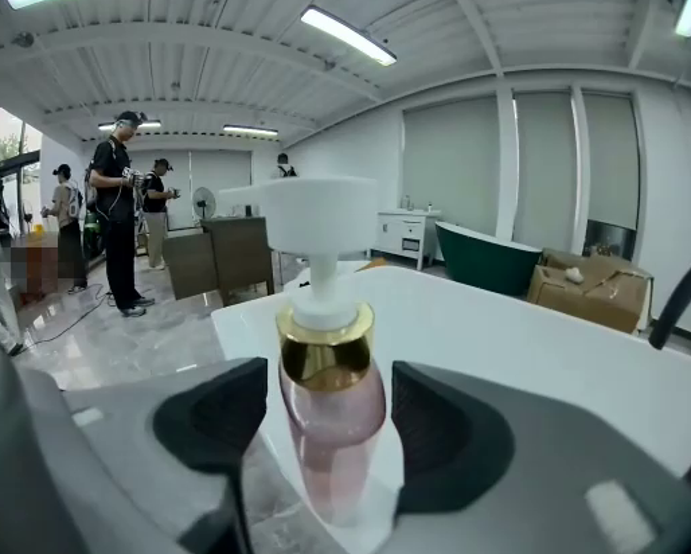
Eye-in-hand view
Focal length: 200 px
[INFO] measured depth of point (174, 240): 110.6 cm.
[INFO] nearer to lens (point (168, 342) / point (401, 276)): Point (401, 276).
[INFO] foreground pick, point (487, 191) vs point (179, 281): Point (179, 281).
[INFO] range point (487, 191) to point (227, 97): 455.0 cm.
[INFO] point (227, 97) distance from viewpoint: 248.6 cm.
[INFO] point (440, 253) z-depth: 305.4 cm.
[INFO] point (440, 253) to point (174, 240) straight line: 330.4 cm.
